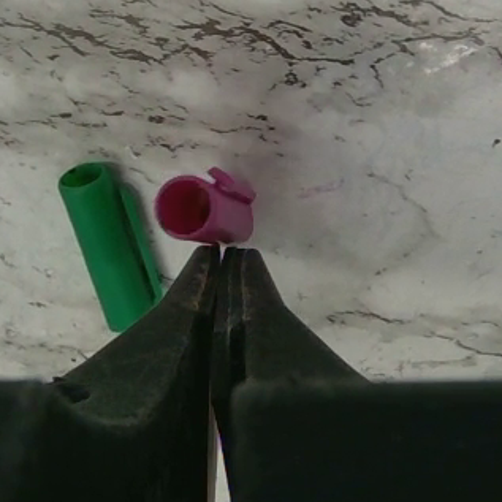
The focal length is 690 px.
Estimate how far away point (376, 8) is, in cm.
12.6
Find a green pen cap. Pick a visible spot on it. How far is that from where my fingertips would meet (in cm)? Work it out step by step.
Where the fingertips would meet: at (226, 260), depth ≈ 14.9 cm
Green pen cap: at (102, 201), depth ≈ 14.7 cm
Forward = object depth - fingertip depth = 14.7 - 14.9 = -0.2 cm
Right of the fingertips ≈ -2.7 cm
Down from the fingertips ≈ -1.3 cm
Straight-line distance = sqrt(forward^2 + right^2 + down^2) = sqrt((-0.2)^2 + (-2.7)^2 + (-1.3)^2) = 3.0 cm
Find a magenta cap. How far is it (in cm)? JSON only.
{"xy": [205, 209], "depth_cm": 14.4}
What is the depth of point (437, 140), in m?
0.140
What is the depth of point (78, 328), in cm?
18.1
